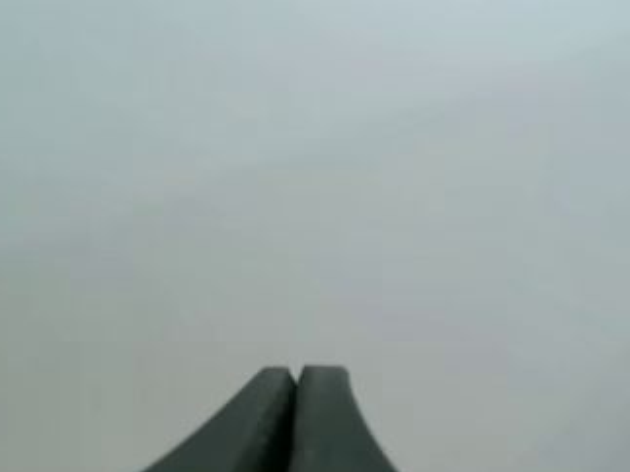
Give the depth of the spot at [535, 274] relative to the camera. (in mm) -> 505 mm
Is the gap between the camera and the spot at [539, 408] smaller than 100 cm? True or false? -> true
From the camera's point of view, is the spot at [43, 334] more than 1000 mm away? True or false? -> false
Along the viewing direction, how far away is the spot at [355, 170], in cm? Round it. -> 48 cm
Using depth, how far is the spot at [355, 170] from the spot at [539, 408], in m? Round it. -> 0.21 m
